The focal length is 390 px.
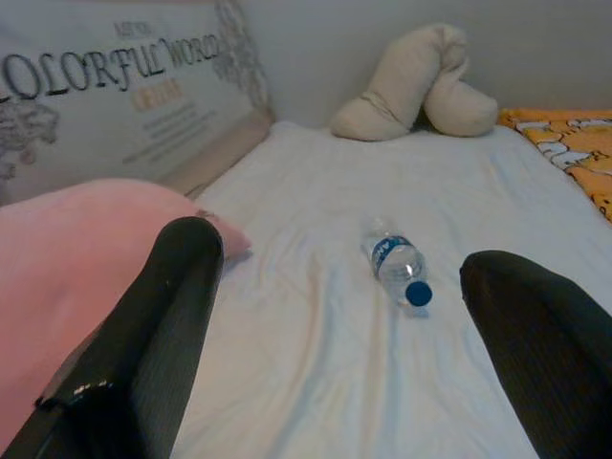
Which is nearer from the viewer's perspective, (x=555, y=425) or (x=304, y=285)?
(x=555, y=425)

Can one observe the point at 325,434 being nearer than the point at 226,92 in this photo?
Yes

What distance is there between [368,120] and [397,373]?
857 mm

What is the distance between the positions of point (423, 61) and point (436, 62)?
3.9cm

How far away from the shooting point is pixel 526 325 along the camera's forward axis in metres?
0.077

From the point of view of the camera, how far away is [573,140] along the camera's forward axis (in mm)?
981

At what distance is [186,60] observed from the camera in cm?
90.4

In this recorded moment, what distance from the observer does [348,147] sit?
107.2cm

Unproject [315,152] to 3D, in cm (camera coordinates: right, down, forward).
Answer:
(2.1, -22.1, 105.7)

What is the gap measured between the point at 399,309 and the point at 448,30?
35.38 inches

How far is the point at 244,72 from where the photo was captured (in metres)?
1.179

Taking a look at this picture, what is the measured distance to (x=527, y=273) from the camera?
3.27 inches

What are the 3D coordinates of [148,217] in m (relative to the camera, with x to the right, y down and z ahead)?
(-0.187, -0.020, 0.460)

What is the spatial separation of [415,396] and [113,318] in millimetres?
366

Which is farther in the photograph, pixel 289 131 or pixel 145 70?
pixel 289 131

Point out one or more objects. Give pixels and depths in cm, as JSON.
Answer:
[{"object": "bottle", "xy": [397, 267], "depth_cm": 48.6}]

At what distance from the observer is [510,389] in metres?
0.084

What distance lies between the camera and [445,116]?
1.095 meters
